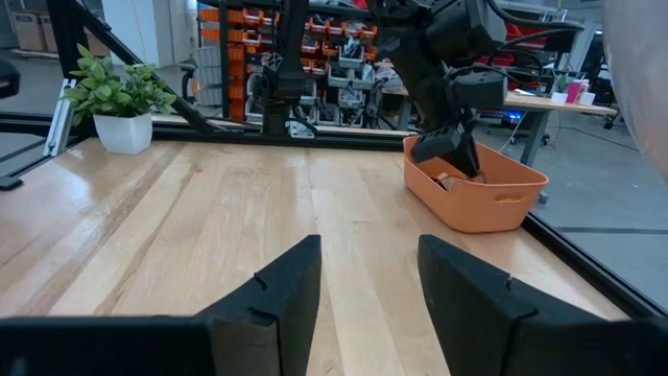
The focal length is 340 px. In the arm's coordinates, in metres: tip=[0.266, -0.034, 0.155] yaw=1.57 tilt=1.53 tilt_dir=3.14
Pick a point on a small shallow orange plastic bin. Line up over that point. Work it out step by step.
Small shallow orange plastic bin: at (481, 207)
Where the gripper would land: below the picture
Error right in the picture ≈ 0.185 m
Error up in the picture ≈ 0.294 m
Picture right, in the arm's axes = (cos(yaw), sin(yaw)) = (cos(1.57), sin(1.57)) = (0.001, 1.000)
Picture up, in the arm's axes = (-sin(yaw), cos(yaw)) = (-1.000, 0.001)
Move = error right × picture right + error up × picture up = 0.185 × (0.001, 1.000) + 0.294 × (-1.000, 0.001) = (-0.294, 0.185) m
Goal = tip + move = (0.266, -0.034) + (-0.294, 0.185) = (-0.028, 0.151) m
Distance to move = √((-0.294)² + 0.185²) = 0.347 m
Lined up before moving (within 0.02 m)? 0.347 ≥ 0.02, so no
